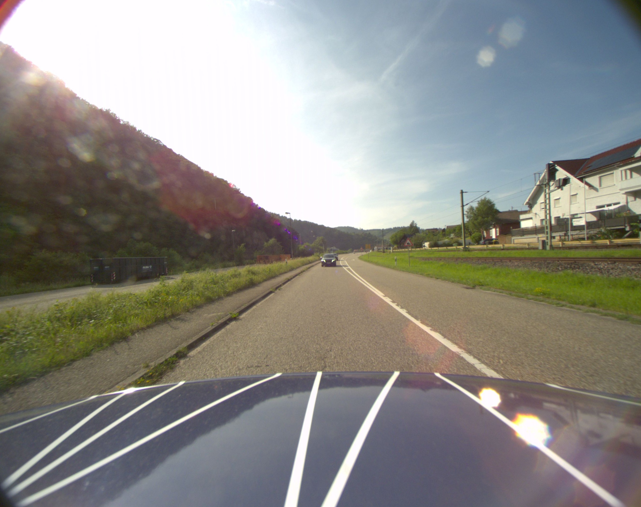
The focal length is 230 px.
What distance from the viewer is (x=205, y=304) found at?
728cm

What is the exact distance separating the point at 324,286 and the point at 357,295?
304cm

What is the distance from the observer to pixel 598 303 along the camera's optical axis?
597cm

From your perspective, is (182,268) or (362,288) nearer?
(362,288)

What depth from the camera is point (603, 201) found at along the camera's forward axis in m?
27.8

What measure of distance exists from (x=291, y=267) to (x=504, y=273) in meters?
16.4

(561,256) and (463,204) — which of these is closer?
(561,256)

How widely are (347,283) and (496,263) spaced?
10269mm

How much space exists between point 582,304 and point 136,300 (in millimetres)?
12081

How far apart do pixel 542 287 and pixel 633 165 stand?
1225 inches

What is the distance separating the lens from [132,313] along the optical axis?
5782mm

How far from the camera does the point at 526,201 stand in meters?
38.3

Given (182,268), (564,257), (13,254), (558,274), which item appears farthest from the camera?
(13,254)

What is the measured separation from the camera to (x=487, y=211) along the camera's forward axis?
5278 centimetres

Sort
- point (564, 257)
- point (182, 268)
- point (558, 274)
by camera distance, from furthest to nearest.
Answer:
1. point (182, 268)
2. point (564, 257)
3. point (558, 274)

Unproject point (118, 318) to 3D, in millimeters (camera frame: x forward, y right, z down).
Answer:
(4601, -4088, 1321)

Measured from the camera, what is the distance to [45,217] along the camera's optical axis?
190 feet

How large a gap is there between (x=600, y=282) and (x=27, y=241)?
276ft

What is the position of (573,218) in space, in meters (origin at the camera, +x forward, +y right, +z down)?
(30.69, 33.74, -4.68)

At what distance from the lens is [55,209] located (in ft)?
217

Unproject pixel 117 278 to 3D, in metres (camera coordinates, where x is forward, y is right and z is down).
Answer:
(22.98, -20.43, 2.56)

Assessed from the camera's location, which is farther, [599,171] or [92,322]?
[599,171]

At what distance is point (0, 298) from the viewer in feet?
55.2
